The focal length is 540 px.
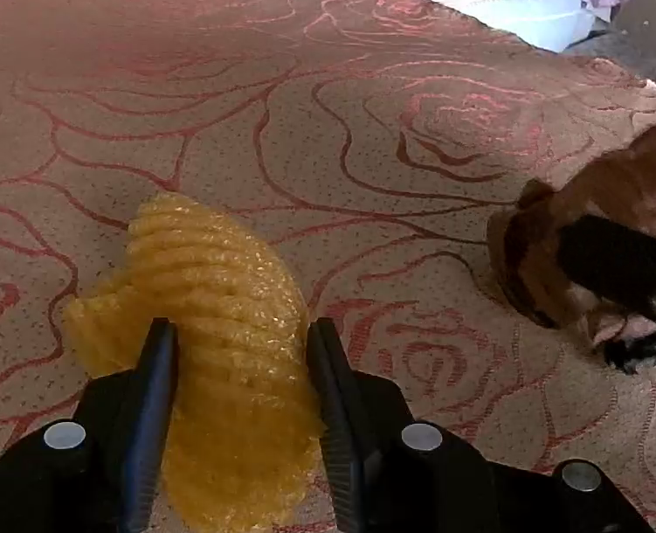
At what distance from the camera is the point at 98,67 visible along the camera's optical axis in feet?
0.693

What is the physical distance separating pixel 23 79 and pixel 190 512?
0.636ft

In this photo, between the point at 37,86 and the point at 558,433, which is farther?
the point at 37,86

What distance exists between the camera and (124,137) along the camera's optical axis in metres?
0.184

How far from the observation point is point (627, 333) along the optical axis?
0.144 meters

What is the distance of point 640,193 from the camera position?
0.418 ft

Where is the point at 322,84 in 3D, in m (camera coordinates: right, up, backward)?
(-0.001, 0.079, -0.225)

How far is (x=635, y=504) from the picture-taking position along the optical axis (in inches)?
5.25

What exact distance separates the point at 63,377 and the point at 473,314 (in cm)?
12.0

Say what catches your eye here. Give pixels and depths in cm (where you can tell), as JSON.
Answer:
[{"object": "bag", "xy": [640, 193], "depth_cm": 12.7}, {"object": "yellow foam net wrap", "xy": [230, 350]}]

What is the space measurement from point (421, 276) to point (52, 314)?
111mm

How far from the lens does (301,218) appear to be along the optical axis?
0.573ft

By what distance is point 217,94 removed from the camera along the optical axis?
209mm

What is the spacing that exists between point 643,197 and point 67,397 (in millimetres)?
159

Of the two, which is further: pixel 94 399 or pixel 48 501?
pixel 94 399

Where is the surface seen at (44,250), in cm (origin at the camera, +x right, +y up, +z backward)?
(-8.5, 0.4, -14.8)

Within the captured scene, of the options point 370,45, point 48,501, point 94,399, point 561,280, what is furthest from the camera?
point 370,45

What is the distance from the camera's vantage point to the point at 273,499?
105mm
